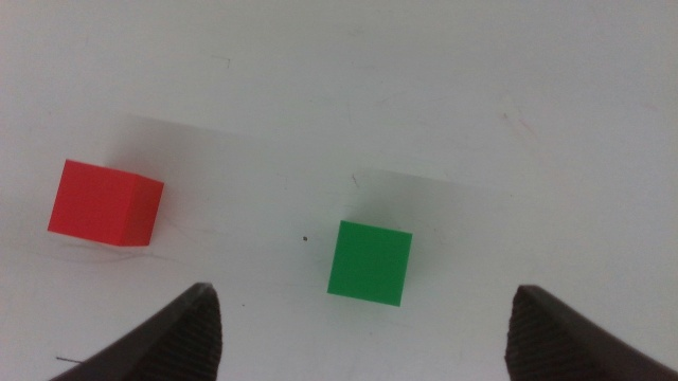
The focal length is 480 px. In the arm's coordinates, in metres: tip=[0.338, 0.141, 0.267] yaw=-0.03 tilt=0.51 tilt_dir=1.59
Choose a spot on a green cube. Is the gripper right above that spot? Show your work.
Green cube: at (373, 248)
Spot straight below the gripper: (357, 285)
Error right in the image ~ 0.010 m
Error up in the image ~ 0.025 m
Image right, in the arm's axes = (cos(yaw), sin(yaw)) = (cos(-0.03), sin(-0.03)) = (1.000, -0.030)
Image up, in the arm's axes = (-sin(yaw), cos(yaw)) = (0.030, 1.000)
Move = error right * image right + error up * image up = 0.010 * (1.000, -0.030) + 0.025 * (0.030, 1.000) = (0.011, 0.025) m
Goal = tip + move = (0.338, 0.141) + (0.011, 0.025) = (0.349, 0.166) m
Distance to move = sqrt(0.011**2 + 0.025**2) = 0.027 m
Lined up (within 0.02 m)? 0.027 >= 0.02, so no
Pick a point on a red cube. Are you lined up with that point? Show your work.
Red cube: at (104, 211)
Spot straight below the gripper: (357, 285)
Error right in the image ~ -0.161 m
Error up in the image ~ 0.046 m
Image right, in the arm's axes = (cos(yaw), sin(yaw)) = (cos(-0.03), sin(-0.03)) = (1.000, -0.030)
Image up, in the arm's axes = (-sin(yaw), cos(yaw)) = (0.030, 1.000)
Move = error right * image right + error up * image up = -0.161 * (1.000, -0.030) + 0.046 * (0.030, 1.000) = (-0.160, 0.051) m
Goal = tip + move = (0.338, 0.141) + (-0.160, 0.051) = (0.178, 0.192) m
Distance to move = sqrt((-0.160)**2 + 0.051**2) = 0.168 m
Lined up (within 0.02 m)? 0.168 >= 0.02, so no
